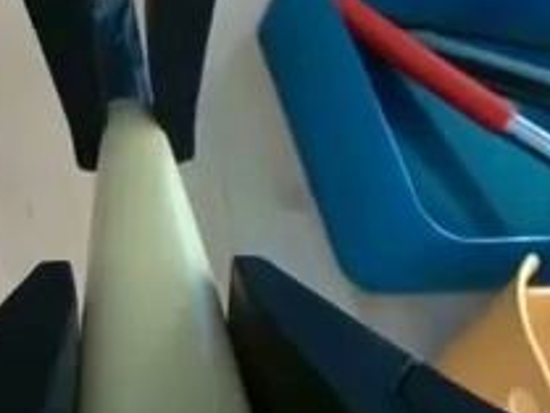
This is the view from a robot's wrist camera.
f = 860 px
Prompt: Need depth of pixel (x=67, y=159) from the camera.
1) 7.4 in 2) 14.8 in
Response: 2)

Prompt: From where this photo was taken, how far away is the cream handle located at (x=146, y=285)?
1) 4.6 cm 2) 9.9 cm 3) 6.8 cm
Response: 2)

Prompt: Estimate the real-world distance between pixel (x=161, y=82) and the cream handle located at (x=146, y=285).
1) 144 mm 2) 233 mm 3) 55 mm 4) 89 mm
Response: 3)

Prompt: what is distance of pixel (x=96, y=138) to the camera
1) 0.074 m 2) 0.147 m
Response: 2)

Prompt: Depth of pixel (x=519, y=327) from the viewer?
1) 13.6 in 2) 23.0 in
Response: 1)

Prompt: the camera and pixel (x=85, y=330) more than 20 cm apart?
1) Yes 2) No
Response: 2)

